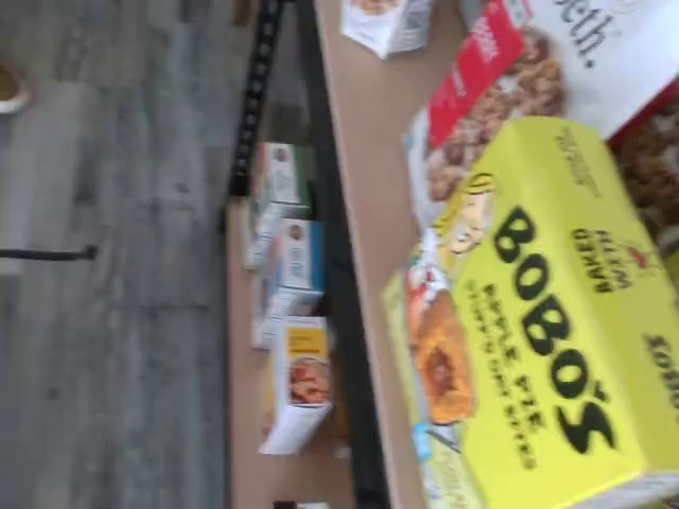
Depth of the spot at pixel [470, 167] from the viewer, in inches? Leave out the unit.
Answer:
15.0
depth from camera for the spot at pixel [259, 221]
Give it in inches. Leave out the unit.
Answer:
41.7
The spot at pixel [262, 339] — depth, in inches? Leave out the unit.
Answer:
40.4
Estimate how far from the lens the spot at pixel [474, 62] is. Give it in inches. Leave out the unit.
Answer:
14.9
For this photo, is the spot at pixel [334, 210] or the spot at pixel [56, 438] closer to the camera?
Answer:
spot at pixel [334, 210]
What distance is the spot at pixel [259, 37] from the camera at, in inches? Leave out the unit.
Answer:
37.4
need distance the spot at pixel [470, 167] to the spot at pixel [259, 221]
Give it in inches. Leave out the unit.
Answer:
28.0
